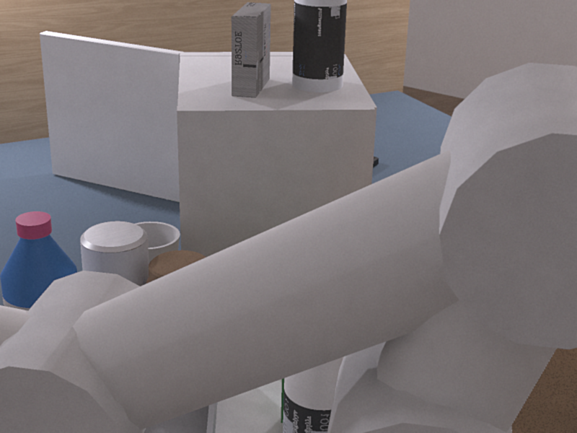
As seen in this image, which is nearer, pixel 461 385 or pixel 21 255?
pixel 461 385

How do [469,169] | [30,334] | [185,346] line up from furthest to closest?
[30,334] > [185,346] > [469,169]

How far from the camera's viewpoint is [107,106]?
1.253 metres

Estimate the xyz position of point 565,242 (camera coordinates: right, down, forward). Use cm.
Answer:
(12.5, 1.2, 40.8)

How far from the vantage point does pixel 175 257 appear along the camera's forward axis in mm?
883

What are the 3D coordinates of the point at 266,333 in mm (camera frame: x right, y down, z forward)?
(-12, 64, 487)

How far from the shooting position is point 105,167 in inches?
51.00

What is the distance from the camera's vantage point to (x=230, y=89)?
1034mm

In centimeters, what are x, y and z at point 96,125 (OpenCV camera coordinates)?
(-27.3, -12.9, 127.4)

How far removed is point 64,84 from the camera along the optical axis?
1271 millimetres

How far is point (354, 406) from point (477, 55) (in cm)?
403.3

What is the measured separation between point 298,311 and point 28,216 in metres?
0.399

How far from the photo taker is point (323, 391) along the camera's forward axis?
69.2 cm

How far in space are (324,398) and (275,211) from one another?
0.357 metres

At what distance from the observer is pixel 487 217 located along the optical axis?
1.340ft

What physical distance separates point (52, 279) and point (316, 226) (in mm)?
382

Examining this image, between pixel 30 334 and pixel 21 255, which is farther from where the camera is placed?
pixel 21 255

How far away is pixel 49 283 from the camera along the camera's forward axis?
789 mm

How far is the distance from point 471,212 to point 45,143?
1.171m

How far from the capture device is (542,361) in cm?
47.1

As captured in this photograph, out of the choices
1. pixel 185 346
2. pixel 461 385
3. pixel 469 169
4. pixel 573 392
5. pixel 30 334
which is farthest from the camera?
pixel 573 392

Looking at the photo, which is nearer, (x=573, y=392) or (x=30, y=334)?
(x=30, y=334)

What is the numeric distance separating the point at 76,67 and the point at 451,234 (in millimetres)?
940
